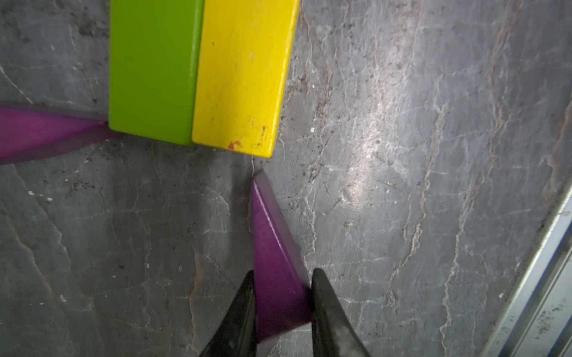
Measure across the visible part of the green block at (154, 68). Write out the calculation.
Physical size ≈ 2.8 cm
Edges: (110, 65), (196, 72)
Size in the image = √((196 − 110)² + (72 − 65)²) = 86 px
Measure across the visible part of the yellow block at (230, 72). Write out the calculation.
Physical size ≈ 2.8 cm
Edges: (198, 69), (285, 79)
Size in the image = √((285 − 198)² + (79 − 69)²) = 88 px
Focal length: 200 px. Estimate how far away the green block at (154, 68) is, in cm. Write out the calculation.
Distance = focal length × physical size / size in the image = 200 × 2.8 / 86 = 6.5 cm
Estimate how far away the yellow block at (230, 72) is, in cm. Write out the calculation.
Distance = focal length × physical size / size in the image = 200 × 2.8 / 88 = 6.4 cm
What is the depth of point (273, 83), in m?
0.066
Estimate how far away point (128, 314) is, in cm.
12.1
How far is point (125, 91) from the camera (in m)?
0.066
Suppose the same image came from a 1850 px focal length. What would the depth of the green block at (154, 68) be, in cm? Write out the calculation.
Distance = focal length × physical size / size in the image = 1850 × 2.8 / 86 = 60.2 cm
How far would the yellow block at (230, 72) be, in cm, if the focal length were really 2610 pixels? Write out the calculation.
Distance = focal length × physical size / size in the image = 2610 × 2.8 / 88 = 83.0 cm
